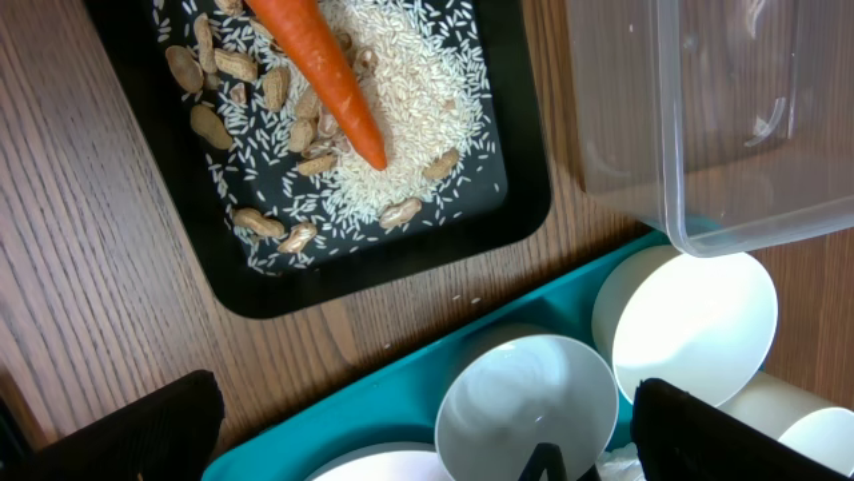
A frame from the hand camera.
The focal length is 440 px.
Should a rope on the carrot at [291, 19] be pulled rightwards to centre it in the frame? yes
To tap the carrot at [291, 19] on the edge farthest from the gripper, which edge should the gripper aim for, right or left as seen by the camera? left
